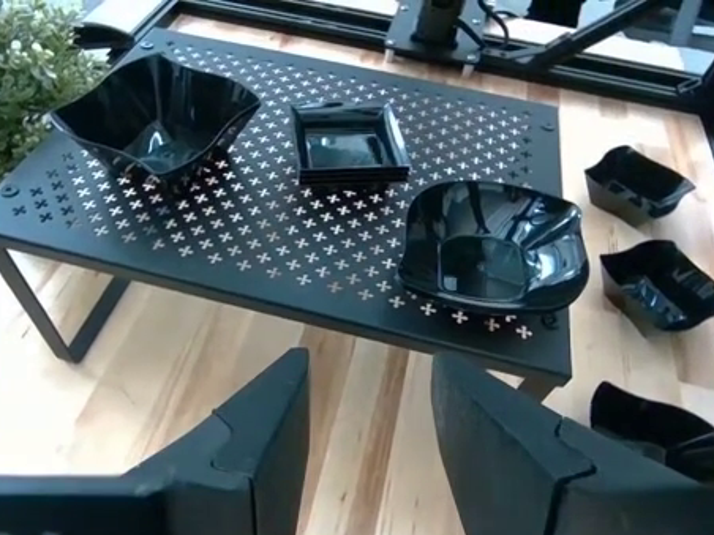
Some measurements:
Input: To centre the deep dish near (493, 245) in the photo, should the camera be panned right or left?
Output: Right
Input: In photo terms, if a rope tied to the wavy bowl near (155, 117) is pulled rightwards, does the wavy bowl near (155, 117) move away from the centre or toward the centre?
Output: Toward the centre
